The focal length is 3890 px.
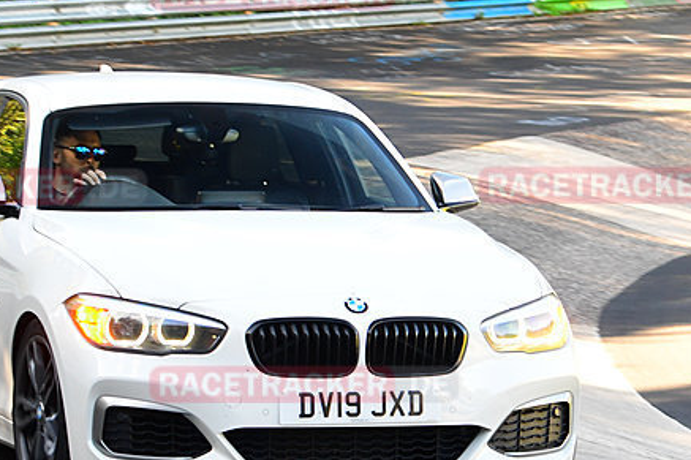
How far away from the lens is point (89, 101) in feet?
54.7

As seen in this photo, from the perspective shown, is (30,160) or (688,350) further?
(688,350)

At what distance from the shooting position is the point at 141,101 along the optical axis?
1671 cm

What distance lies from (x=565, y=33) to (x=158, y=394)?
5106 centimetres

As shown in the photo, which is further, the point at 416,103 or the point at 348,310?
the point at 416,103

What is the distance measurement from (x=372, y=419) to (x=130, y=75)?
14.1ft

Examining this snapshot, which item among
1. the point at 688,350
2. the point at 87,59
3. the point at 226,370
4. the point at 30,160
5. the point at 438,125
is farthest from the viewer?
the point at 87,59

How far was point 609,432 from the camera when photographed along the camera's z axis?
21.1 metres

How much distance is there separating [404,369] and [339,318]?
36cm

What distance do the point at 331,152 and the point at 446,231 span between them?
1.24 meters

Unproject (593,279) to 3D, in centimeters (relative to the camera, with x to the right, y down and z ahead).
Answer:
(216, 43, 3390)

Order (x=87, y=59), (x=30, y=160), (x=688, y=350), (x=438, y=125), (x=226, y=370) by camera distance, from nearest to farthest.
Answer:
(x=226, y=370), (x=30, y=160), (x=688, y=350), (x=438, y=125), (x=87, y=59)

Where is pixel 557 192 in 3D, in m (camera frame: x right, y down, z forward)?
(2.18, -0.39, 40.05)

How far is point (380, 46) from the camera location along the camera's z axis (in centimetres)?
5950

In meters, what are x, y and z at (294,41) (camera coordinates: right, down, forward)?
(-0.78, -2.90, 59.90)

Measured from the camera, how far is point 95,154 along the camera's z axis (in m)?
16.3

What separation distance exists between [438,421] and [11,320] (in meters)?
1.89

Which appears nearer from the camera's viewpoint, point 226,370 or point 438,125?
point 226,370

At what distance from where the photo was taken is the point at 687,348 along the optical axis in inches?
1076

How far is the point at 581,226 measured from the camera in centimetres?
3768

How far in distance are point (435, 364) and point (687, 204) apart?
27502mm

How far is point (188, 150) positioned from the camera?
16478 mm

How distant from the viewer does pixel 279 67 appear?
53.1 meters
